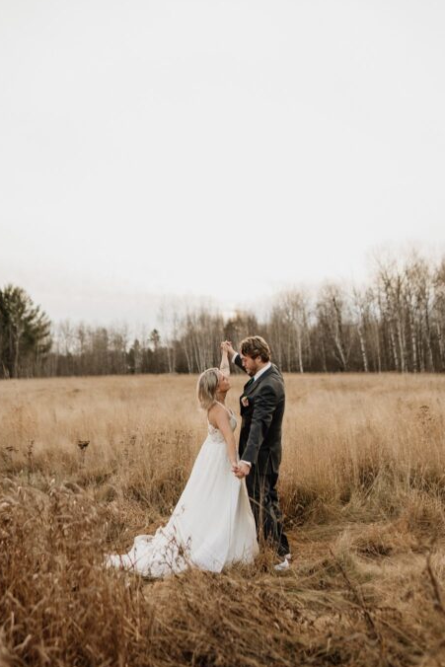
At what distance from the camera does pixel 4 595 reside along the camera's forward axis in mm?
2686

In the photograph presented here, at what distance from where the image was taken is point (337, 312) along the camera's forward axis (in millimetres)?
50211

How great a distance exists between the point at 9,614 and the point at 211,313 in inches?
2458

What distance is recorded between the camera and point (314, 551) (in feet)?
17.0

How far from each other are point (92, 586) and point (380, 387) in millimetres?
19430

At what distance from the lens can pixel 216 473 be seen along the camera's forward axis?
505 centimetres

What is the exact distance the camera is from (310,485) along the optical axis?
656 cm

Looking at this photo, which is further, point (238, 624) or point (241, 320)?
point (241, 320)

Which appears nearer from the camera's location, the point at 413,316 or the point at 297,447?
the point at 297,447

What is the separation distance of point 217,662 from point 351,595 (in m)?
1.76

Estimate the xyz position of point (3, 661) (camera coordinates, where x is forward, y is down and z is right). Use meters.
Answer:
(1.71, 1.08, -0.72)

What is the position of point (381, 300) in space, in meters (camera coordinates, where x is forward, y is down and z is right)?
(45.58, -2.97, 14.38)

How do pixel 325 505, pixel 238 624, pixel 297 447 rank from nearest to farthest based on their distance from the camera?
pixel 238 624
pixel 325 505
pixel 297 447

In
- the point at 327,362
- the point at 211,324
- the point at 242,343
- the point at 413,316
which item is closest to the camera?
the point at 242,343

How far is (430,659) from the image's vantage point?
7.43 feet

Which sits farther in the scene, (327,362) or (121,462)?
(327,362)

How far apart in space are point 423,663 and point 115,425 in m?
8.78

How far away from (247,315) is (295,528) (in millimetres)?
56468

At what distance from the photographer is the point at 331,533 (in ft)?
18.7

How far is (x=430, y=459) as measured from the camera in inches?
269

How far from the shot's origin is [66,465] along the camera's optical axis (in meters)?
8.66

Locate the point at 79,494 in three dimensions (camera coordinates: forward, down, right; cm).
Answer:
(332, 104, -92)

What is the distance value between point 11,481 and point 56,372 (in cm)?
5907
